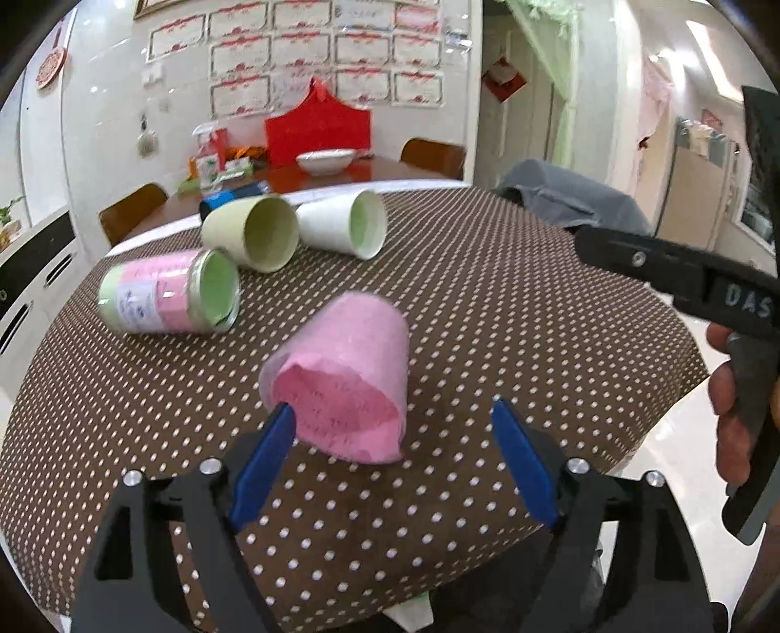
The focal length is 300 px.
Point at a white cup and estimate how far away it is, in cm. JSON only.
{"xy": [343, 224], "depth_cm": 27.7}
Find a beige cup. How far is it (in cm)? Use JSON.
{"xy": [251, 233], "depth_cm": 29.5}
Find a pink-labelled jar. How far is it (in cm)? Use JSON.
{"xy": [170, 291], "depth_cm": 17.6}
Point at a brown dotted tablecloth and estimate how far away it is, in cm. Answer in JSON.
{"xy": [487, 311], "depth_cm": 25.4}
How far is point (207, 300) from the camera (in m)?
0.196
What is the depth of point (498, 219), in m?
0.455
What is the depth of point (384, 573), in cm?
9.8
